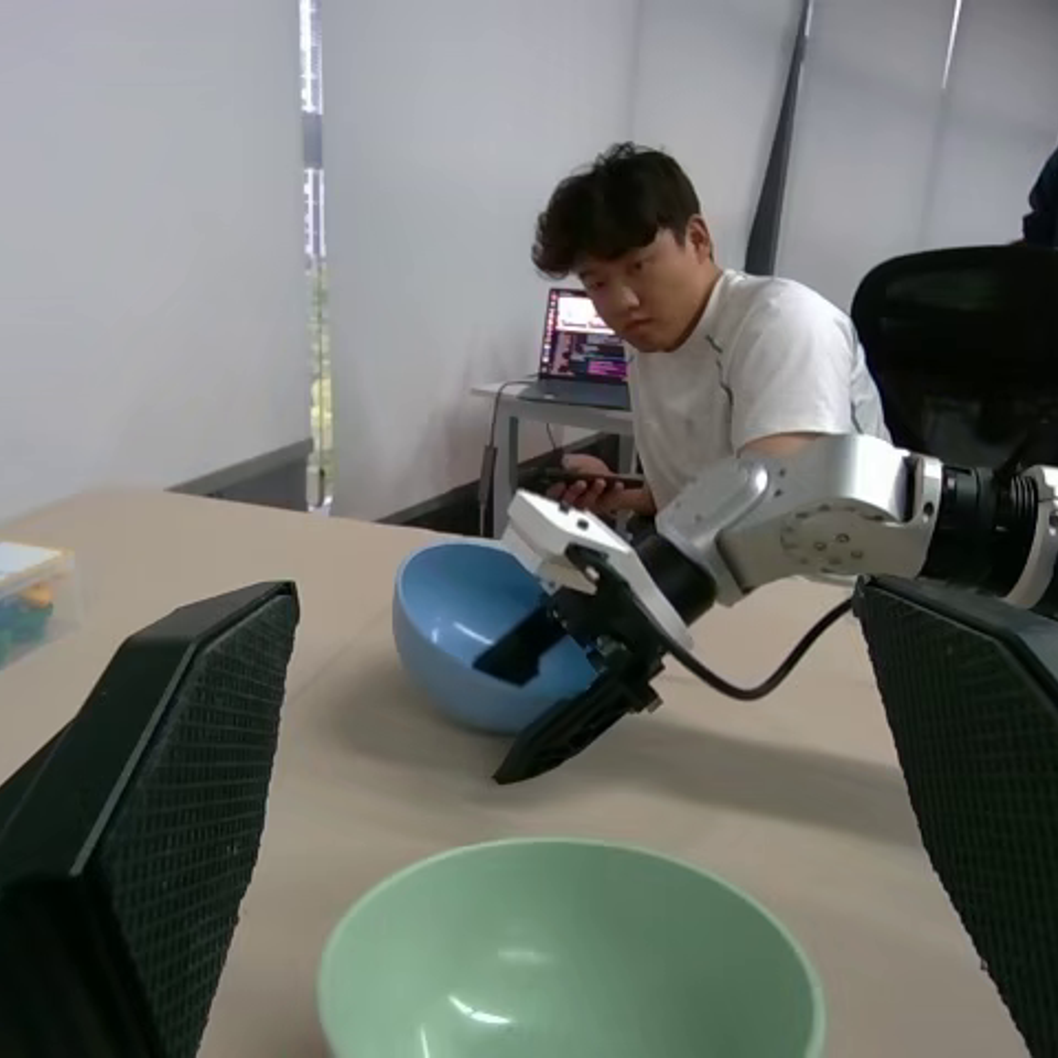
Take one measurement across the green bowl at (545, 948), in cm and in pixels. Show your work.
Physical size ≈ 13.9 cm
Endpoints: (327, 948), (799, 948)
Size in pixels = 799 - 327 = 472 px
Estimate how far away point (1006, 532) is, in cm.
36.7
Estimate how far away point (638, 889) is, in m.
0.287
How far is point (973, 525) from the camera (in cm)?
36.9
